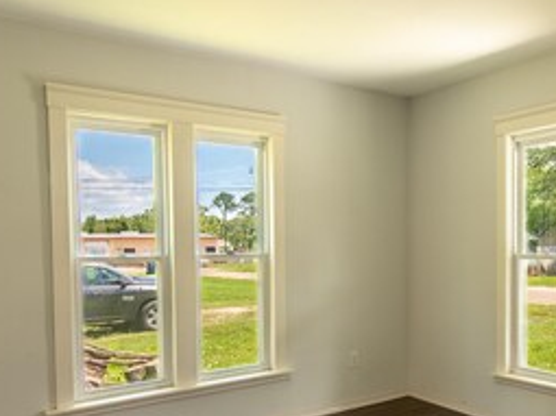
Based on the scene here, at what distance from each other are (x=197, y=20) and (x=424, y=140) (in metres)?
2.14

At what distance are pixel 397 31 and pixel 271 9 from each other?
2.47ft

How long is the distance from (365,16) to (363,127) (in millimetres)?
1525

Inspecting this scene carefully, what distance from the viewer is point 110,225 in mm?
3785

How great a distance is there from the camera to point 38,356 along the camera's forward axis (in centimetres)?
346

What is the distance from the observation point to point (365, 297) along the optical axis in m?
4.59

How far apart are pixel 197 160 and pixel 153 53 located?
0.70 metres

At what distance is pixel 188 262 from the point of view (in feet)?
12.9

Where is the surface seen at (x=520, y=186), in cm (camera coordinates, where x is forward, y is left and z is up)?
(391, -178, 16)

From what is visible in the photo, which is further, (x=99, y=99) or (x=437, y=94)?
(x=437, y=94)

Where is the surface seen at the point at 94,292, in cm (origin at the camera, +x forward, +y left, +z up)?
(372, 108, -55)

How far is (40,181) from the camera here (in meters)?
3.55

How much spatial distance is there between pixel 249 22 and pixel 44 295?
1.94 m

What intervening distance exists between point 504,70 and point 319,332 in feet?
7.86

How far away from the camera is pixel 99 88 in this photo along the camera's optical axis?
373cm

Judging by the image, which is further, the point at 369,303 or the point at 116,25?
the point at 369,303

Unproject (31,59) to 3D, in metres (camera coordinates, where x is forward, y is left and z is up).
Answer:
(3.59, 1.30, 0.79)

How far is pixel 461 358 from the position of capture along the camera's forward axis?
4.21 metres

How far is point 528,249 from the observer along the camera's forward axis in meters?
3.82

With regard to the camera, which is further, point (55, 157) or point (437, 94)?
point (437, 94)

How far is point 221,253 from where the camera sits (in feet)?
13.6
